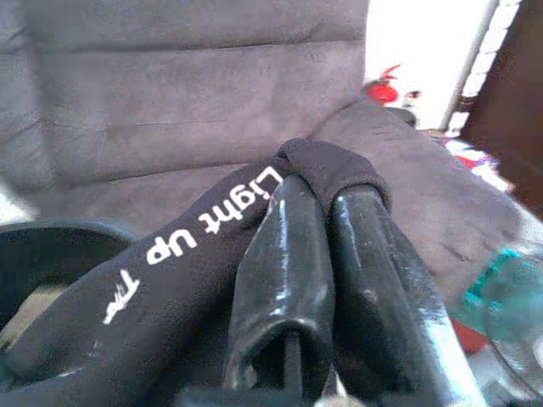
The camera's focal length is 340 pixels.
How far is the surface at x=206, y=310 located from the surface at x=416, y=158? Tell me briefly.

The distance from the surface at x=206, y=310 to the surface at x=416, y=158 is 30.7 inches.

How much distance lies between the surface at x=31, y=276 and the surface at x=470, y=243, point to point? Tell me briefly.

From the surface at x=31, y=276 to the surface at x=470, y=243 it is 26.7 inches.

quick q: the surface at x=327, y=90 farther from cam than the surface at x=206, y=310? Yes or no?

yes

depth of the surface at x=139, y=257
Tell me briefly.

Measured from the camera, the surface at x=139, y=257 is 4.2 inches away.

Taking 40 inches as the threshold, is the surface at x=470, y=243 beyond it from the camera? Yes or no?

no

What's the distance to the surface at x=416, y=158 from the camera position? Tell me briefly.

From the lens, the surface at x=416, y=158 is about 30.9 inches away.

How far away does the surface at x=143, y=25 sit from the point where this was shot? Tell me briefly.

The distance between the lens and the surface at x=143, y=25 is 31.6 inches.

